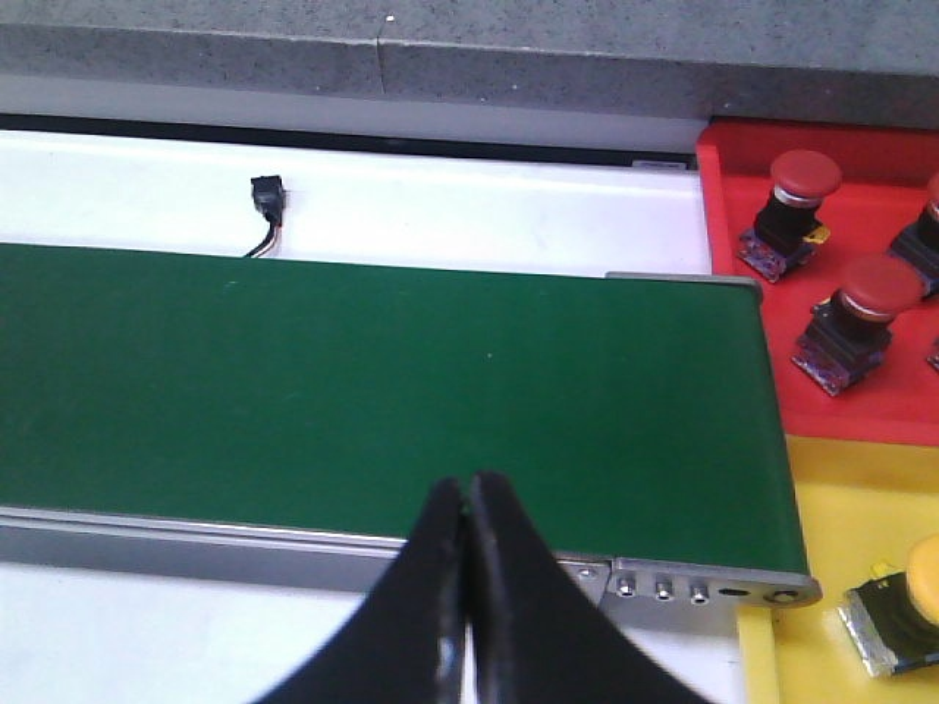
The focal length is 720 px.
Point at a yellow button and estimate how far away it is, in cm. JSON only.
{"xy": [925, 556], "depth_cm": 27.4}
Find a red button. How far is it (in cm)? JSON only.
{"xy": [807, 175], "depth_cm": 40.2}
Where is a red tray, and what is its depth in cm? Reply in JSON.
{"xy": [888, 165], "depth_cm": 49.1}
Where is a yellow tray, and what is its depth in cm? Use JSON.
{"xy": [869, 495], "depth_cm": 36.8}
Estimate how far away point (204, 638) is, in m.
0.337
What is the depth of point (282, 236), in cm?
49.5
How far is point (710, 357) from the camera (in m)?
0.343
